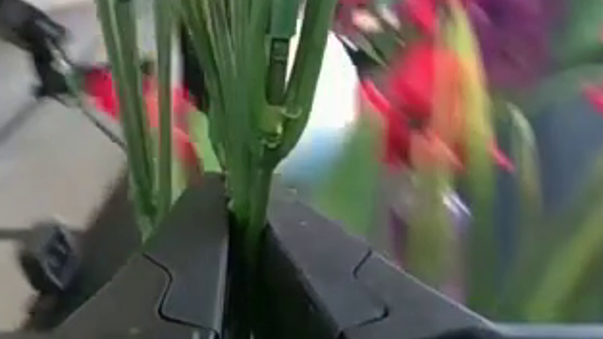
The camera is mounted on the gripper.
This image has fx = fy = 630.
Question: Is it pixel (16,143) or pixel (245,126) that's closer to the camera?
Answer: It looks like pixel (245,126) is nearer.

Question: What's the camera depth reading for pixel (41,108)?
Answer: Around 3.19 m.

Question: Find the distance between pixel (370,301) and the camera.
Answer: It's roughly 0.07 m from the lens.

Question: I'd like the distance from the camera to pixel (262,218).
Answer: The camera is 0.09 m from pixel (262,218).

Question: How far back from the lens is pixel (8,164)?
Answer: 2.73 m from the camera.

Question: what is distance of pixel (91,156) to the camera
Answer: It's roughly 2.64 m from the lens.

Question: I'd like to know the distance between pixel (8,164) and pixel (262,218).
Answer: I'd say 2.96 m.

